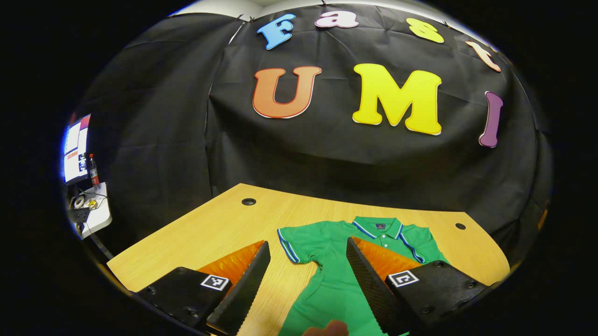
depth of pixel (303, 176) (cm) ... 57.7
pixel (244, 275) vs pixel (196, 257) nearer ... pixel (244, 275)
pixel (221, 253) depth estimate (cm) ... 25.6
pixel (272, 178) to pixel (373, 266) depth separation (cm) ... 54.7
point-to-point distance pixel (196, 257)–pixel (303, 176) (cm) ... 47.6
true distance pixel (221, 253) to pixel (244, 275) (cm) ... 27.1
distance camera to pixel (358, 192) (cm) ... 54.0
